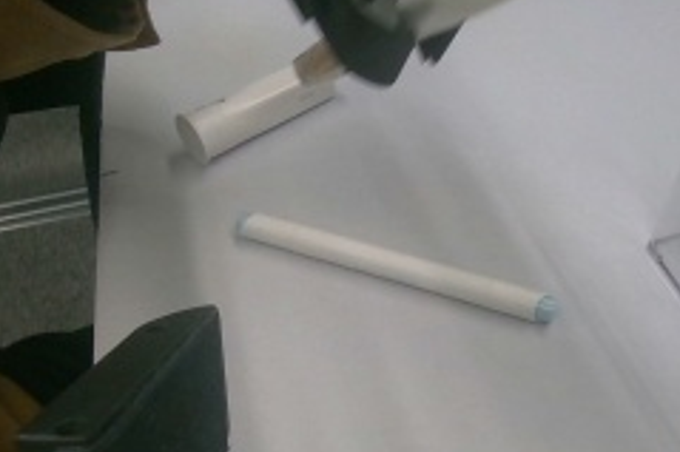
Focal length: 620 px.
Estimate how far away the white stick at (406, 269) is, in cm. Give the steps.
Real size ≈ 14.1 cm
Endpoints: (244, 222), (553, 312)
Apparent size = √((553 − 244)² + (312 − 222)²) = 322 px
Depth = focal length × real size ÷ apparent size = 620 × 14.1 ÷ 322 = 27.1 cm
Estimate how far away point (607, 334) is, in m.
0.255
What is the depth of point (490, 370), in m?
0.244
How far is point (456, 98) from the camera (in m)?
0.357
